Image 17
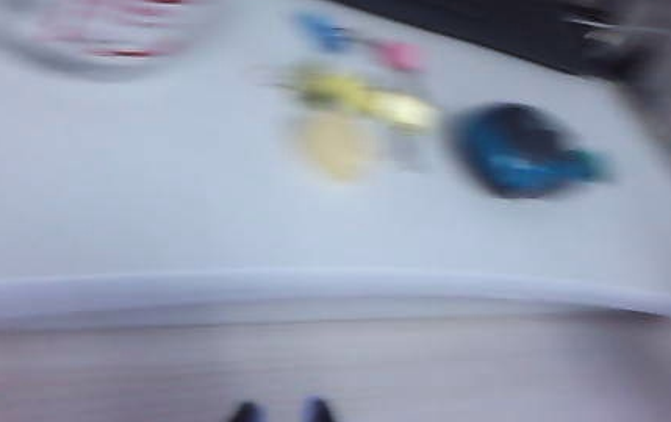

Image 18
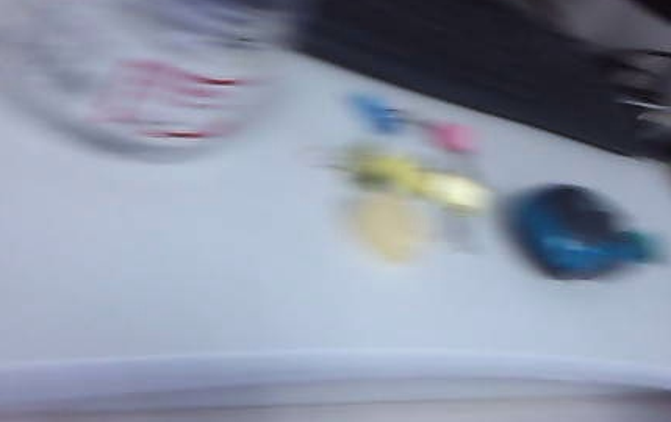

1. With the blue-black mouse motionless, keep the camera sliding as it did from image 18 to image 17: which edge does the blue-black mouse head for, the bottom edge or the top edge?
The top edge
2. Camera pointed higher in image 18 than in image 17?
Yes
